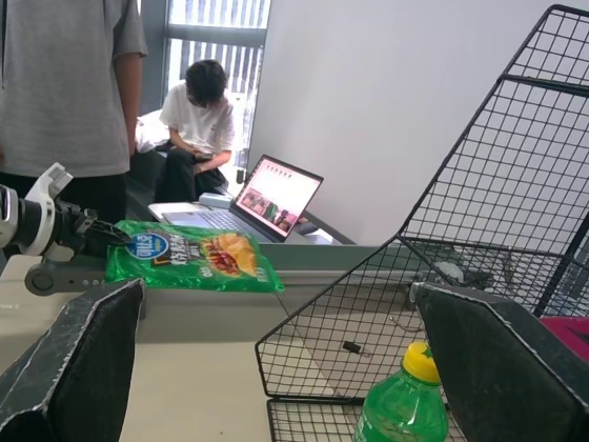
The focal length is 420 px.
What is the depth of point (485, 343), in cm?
7.5
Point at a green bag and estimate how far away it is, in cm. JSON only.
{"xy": [171, 257], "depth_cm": 50.5}
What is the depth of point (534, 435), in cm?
6.4
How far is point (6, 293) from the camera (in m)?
0.536
